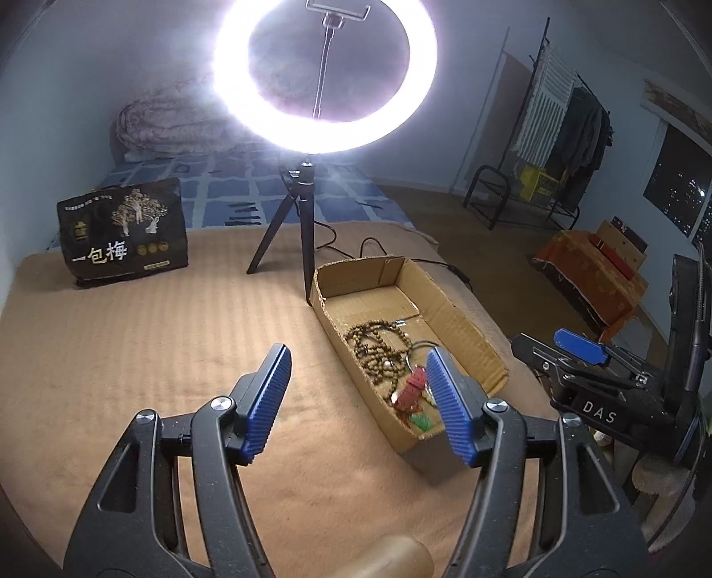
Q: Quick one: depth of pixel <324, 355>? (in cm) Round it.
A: 34 cm, roughly.
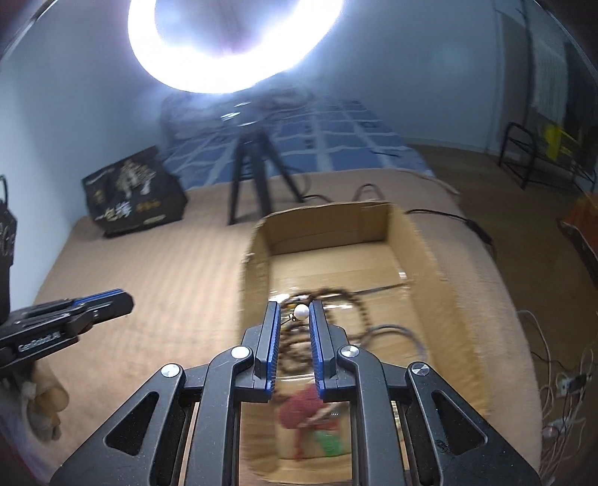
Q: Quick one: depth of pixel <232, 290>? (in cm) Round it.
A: 27 cm, roughly.
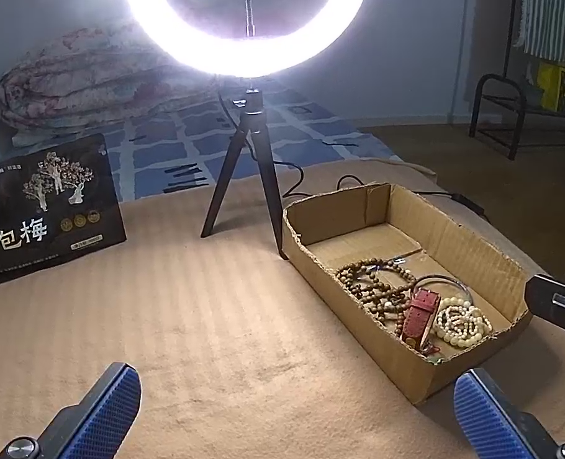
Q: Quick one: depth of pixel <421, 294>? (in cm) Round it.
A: 31 cm, roughly.
